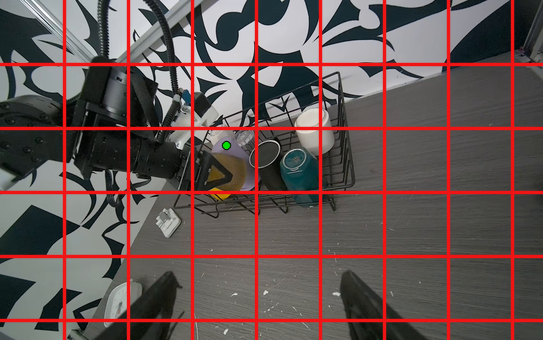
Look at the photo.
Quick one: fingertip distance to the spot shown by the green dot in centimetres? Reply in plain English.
I estimate 38 cm.

